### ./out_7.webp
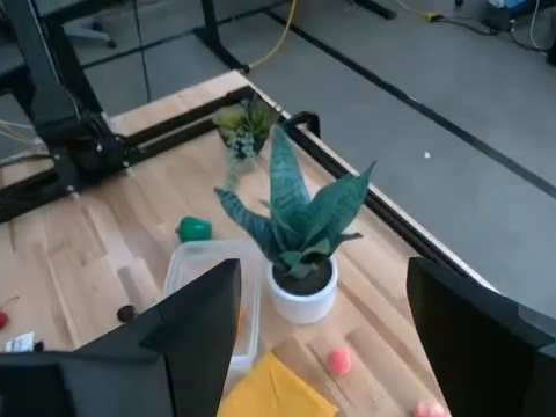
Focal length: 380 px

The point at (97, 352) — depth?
0.058 metres

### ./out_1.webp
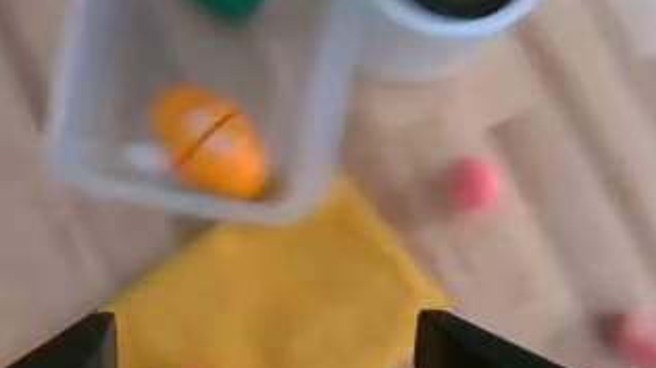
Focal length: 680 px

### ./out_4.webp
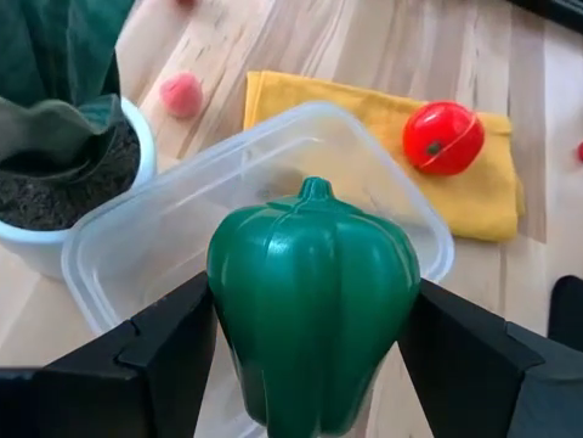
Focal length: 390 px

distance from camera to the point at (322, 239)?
0.075 metres

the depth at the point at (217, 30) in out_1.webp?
0.378 metres

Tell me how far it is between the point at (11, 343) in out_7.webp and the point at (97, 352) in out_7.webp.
0.613 metres

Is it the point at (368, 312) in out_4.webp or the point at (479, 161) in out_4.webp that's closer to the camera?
The point at (368, 312) in out_4.webp

